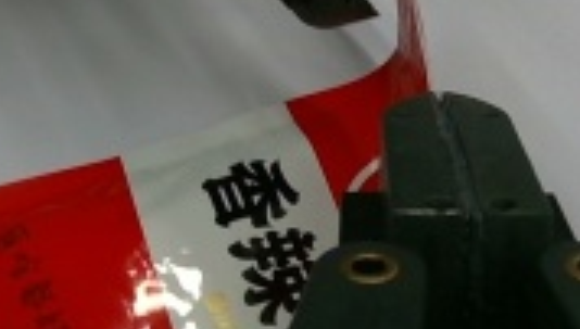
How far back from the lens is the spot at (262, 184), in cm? 23.2
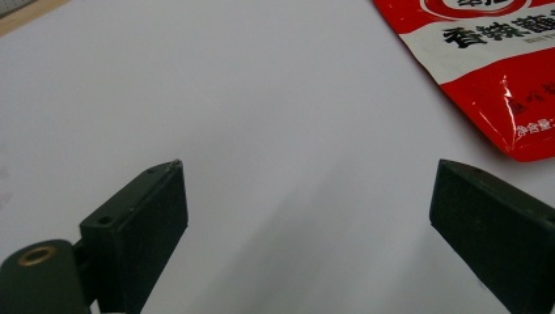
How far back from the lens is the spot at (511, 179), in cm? 15.0
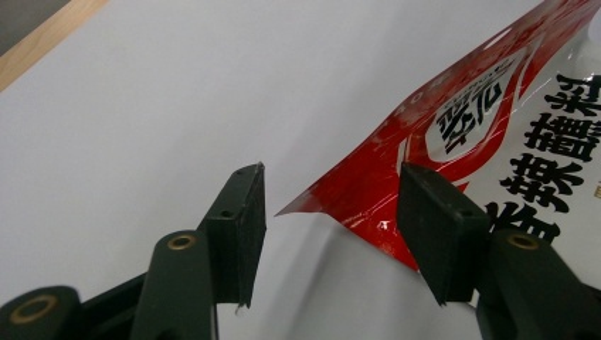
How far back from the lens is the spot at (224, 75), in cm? 21.2
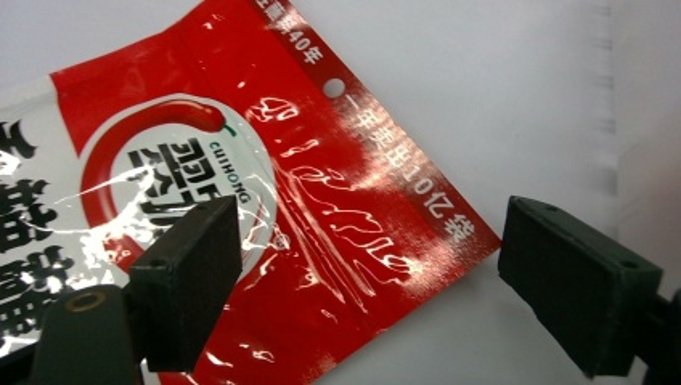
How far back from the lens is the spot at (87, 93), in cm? 14.0
